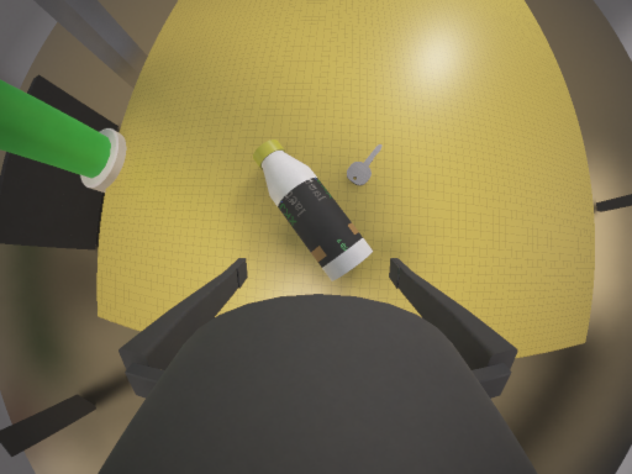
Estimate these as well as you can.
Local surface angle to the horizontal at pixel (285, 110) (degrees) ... 0°
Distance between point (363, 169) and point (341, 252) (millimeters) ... 99 millimetres
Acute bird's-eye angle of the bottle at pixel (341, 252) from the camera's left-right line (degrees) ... 54°
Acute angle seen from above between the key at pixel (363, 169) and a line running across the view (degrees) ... 52°
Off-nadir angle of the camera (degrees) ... 5°
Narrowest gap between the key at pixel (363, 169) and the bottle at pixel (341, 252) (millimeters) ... 32 millimetres
